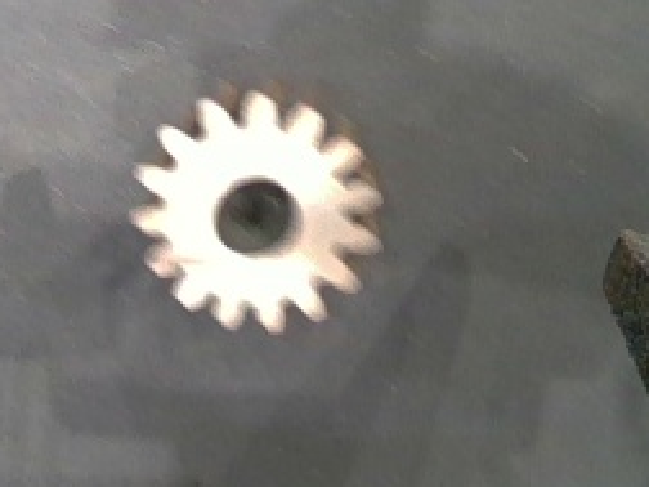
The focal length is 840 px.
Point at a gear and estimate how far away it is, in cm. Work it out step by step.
Pixel: (261, 215)
Edges: (135, 212), (372, 212)
Span in the image = 372 − 135 = 237 px
Real span ≈ 4.2 cm
Depth = focal length × real span ÷ span in the image = 840 × 4.2 ÷ 237 = 14.9 cm
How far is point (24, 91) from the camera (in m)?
0.167
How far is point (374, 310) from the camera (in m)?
0.176
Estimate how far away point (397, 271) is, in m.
0.172
